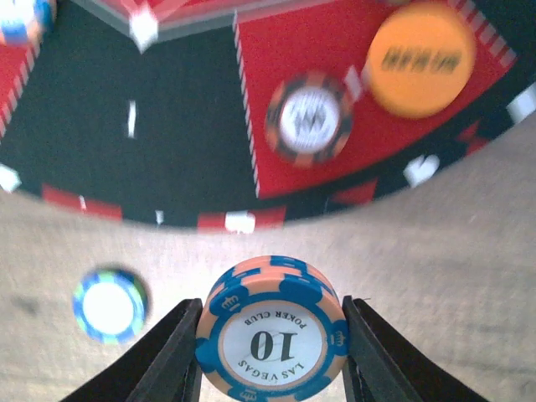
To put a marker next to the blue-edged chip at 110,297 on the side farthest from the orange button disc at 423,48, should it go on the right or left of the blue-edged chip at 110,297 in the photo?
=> left
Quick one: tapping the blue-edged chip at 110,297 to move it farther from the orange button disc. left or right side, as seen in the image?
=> right
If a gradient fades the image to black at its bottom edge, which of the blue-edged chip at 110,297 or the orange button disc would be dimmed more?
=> the blue-edged chip
